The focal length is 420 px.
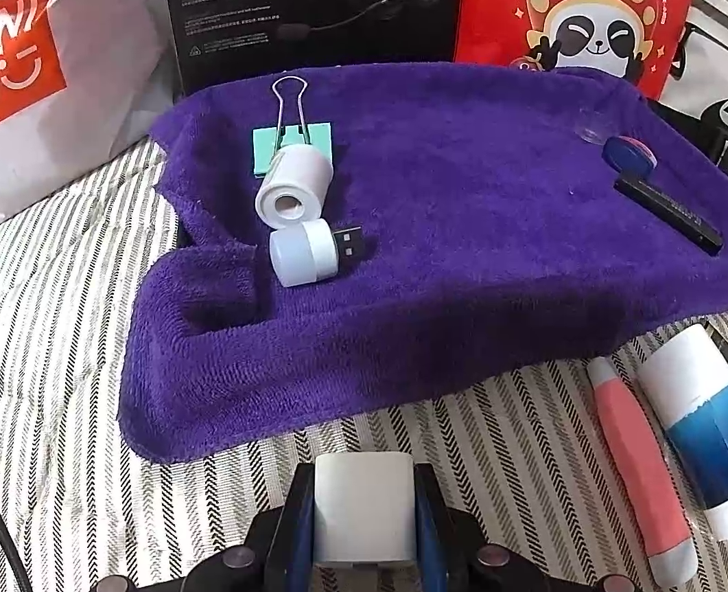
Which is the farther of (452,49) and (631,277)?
(452,49)

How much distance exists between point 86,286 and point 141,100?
15.9 centimetres

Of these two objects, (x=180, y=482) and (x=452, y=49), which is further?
(x=452, y=49)

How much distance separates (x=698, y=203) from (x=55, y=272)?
0.41m

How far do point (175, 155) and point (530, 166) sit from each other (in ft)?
0.64

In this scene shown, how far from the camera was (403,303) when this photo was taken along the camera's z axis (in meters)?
0.12

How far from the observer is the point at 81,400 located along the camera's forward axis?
0.447 feet

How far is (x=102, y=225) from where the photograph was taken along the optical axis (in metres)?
0.21

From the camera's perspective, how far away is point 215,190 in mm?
168

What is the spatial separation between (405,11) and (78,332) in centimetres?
29.6

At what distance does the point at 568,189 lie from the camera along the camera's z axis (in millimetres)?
219

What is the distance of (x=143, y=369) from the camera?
0.12 m

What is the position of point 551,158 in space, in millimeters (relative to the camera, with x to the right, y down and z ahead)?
(117, -91, 240)

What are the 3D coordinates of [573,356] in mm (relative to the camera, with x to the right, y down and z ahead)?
(81, 20, 146)

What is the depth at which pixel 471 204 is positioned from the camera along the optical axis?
201 mm

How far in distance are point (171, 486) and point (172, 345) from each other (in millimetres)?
50

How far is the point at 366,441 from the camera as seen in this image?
0.420ft

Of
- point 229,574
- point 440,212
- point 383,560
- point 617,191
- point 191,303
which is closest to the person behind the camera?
point 229,574

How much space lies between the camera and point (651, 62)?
0.958 ft

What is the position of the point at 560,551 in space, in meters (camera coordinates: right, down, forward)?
(0.062, 0.076, 0.103)

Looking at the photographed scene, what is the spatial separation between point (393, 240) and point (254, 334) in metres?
0.09

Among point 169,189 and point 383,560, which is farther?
point 169,189

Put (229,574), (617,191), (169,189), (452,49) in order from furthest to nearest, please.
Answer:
1. (452,49)
2. (617,191)
3. (169,189)
4. (229,574)
